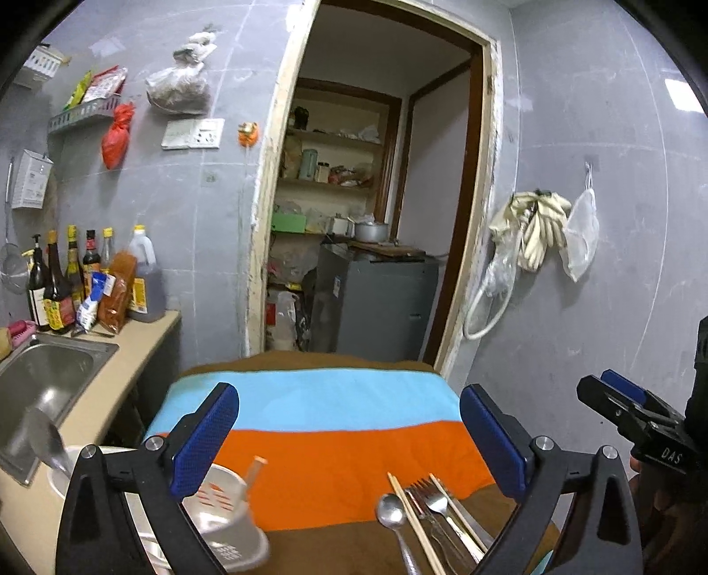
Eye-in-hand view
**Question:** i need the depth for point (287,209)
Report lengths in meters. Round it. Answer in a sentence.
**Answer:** The camera sees point (287,209) at a depth of 1.86 m.

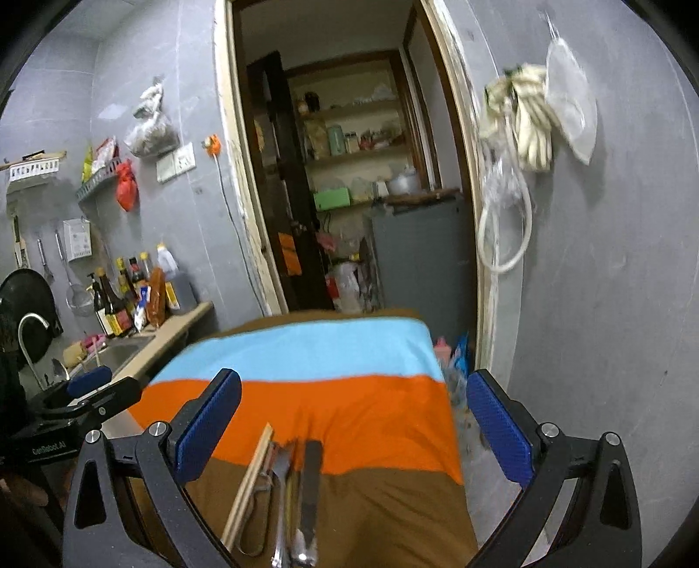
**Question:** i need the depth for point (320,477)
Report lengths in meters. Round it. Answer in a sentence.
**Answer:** The camera sees point (320,477) at a depth of 0.23 m.

